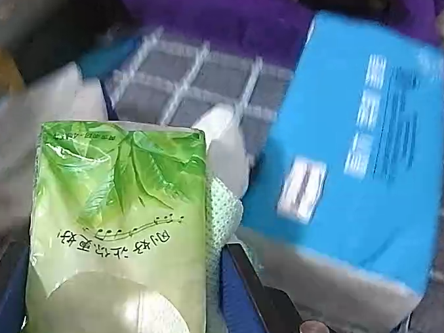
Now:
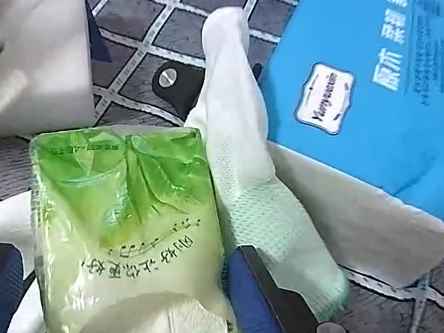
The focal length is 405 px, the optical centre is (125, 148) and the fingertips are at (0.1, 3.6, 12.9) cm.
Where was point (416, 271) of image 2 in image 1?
[391, 322]
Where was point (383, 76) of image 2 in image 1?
[355, 160]
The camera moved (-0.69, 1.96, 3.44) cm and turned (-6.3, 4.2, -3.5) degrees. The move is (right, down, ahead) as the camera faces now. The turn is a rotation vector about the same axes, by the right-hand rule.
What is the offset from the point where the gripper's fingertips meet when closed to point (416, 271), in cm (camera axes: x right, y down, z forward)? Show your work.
Match in image 1: (391, 322)
Lens distortion: large, but it mostly cancels out here
Corrected for the turn = (391, 322) rotated by (6.3, -4.2, 3.5) degrees = (332, 279)
Disparity in x = 332 - 416 = -84 px
Pixels from centre = 332 - 125 = 207 px
Depth = (focal length × move right - pixels from centre × move ahead) / disparity = (405 × (-0.69) - 207 × 3.44) / (-84) = (-279.45 - 712.08) / (-84) = -991.53 / (-84) = 11.8 cm
Right of the camera ≈ 11.0 cm
Down from the camera ≈ 4.6 cm
From the fingertips = (right, down, depth) - fingertips = (11.0, 4.6, 11.8) - (0.1, 3.6, 12.9) = (10.9, 1.0, -1.1) cm
Between the fingers? no
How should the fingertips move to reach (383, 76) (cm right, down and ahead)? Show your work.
Match in image 1: (355, 160)
Lens distortion: too large to triangulate
Estimated depth ≈ 11.9 cm
Right of the camera ≈ 9.1 cm
Down from the camera ≈ -2.5 cm
From the fingertips = (right, down, depth) - fingertips = (9.1, -2.5, 11.9) - (0.1, 3.6, 12.9) = (9.0, -6.1, -1.0) cm
Between the fingers? no
